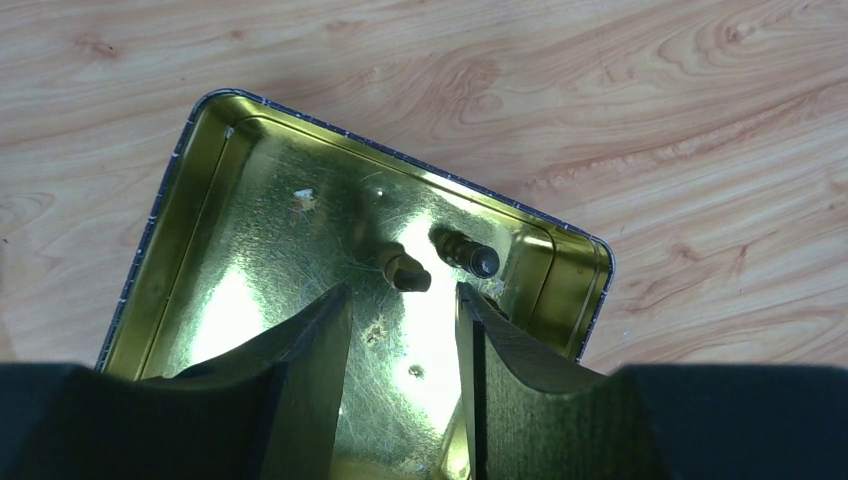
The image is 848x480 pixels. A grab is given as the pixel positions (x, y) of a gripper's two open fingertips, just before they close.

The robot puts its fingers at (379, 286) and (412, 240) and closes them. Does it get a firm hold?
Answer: Yes

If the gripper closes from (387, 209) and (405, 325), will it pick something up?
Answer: Yes

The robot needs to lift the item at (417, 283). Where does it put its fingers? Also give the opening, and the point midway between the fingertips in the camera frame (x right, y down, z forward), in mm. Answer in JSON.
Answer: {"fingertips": [[401, 205], [402, 327]], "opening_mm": 58, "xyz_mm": [-8, 14, 202]}

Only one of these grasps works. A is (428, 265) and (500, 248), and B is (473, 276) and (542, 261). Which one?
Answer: A

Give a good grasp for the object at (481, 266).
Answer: [[430, 266], [496, 241]]

